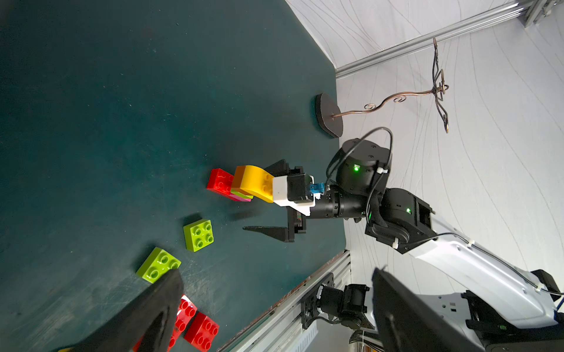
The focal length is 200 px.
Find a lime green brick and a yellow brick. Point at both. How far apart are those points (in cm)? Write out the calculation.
Lime green brick: at (159, 262), depth ≈ 22.7 cm
Yellow brick: at (251, 180), depth ≈ 25.8 cm
Gap across the image ≈ 13.4 cm
Depth gap = 25.8 − 22.7 = 3.1 cm
Distance = √(gap across the image² + depth gap²) = √(13.4² + 3.1²) = 13.8 cm
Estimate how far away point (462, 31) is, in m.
0.64
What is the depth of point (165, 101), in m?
0.26
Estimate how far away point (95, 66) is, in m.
0.21
